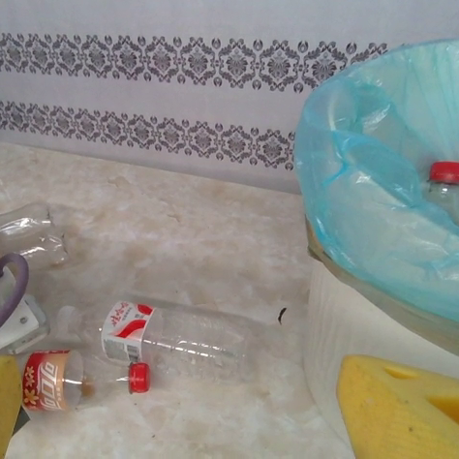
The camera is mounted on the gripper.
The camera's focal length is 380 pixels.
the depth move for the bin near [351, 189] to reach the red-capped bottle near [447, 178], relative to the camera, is farther
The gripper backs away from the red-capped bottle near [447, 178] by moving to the left.
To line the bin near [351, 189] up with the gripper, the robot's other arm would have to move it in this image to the left.
